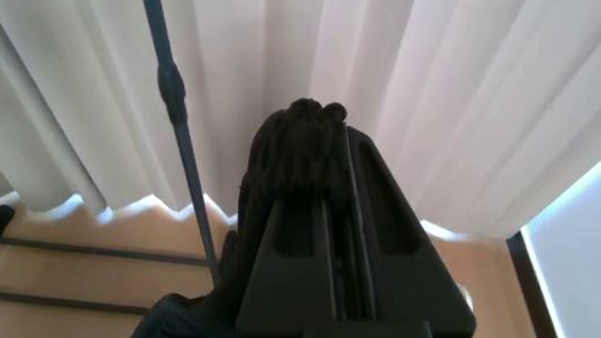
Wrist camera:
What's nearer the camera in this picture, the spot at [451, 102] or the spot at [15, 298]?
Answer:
Of the two, the spot at [451, 102] and the spot at [15, 298], the one nearest the camera is the spot at [451, 102].
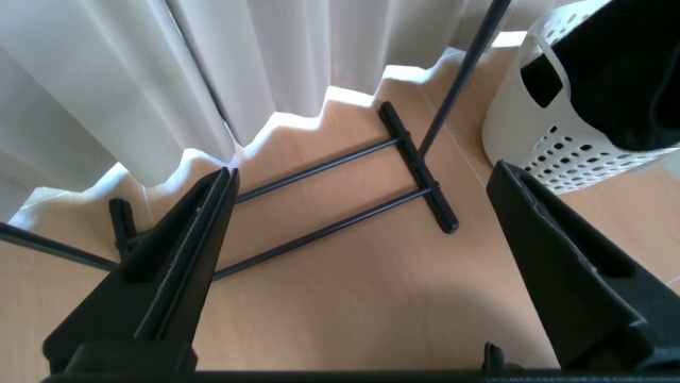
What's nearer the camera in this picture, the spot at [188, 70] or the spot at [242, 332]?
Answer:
Of the two, the spot at [188, 70] and the spot at [242, 332], the one nearest the camera is the spot at [188, 70].
